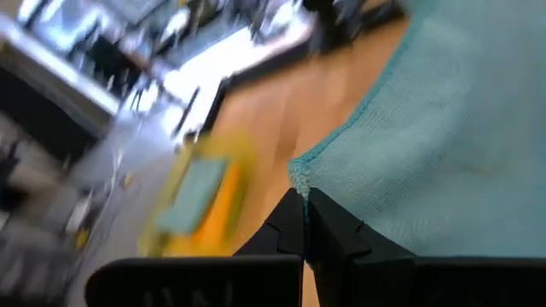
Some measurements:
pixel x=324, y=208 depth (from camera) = 9 centimetres
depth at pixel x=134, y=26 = 374 centimetres
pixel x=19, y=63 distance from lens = 370 centimetres
